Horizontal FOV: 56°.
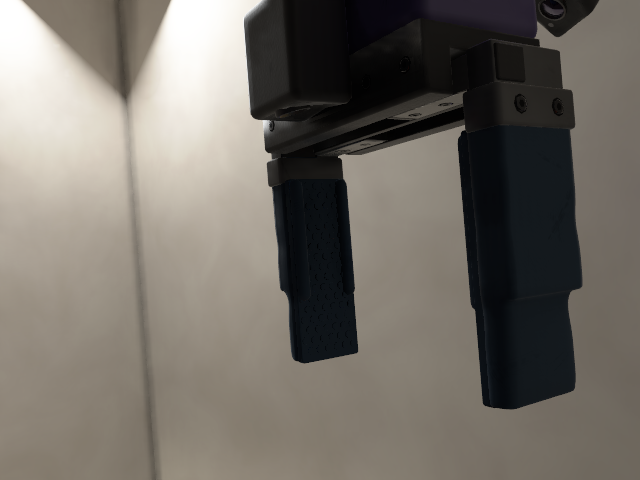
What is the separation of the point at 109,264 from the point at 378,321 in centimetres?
122.8

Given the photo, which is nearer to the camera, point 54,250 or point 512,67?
point 512,67

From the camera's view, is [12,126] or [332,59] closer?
[332,59]

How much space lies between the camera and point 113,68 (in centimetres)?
252.6

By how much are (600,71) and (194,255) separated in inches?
60.00

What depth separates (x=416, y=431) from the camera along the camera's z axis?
1.712 meters

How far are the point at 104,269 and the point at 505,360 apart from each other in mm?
2451

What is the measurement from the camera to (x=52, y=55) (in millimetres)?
2327

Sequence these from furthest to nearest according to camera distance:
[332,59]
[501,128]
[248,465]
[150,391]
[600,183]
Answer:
[150,391] → [248,465] → [600,183] → [332,59] → [501,128]

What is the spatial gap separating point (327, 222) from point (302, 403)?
71.54 inches

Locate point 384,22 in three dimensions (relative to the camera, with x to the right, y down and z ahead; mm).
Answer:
(18, -62, 172)

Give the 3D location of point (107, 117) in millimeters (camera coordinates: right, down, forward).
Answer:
(-871, -502, 2488)

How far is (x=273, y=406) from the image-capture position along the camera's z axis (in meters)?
2.075

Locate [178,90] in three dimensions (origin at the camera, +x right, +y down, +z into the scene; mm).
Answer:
(-544, -574, 2332)

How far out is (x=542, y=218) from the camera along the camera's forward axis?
0.526ft

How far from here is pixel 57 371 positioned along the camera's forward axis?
88.79 inches

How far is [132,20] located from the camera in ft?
8.224

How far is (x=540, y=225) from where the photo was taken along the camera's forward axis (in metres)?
0.160

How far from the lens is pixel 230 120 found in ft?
7.057

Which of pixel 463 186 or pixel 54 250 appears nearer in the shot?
pixel 463 186

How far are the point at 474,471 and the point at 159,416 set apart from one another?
1.405 m

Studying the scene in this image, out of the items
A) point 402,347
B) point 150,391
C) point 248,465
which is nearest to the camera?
point 402,347

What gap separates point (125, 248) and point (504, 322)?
2501 mm
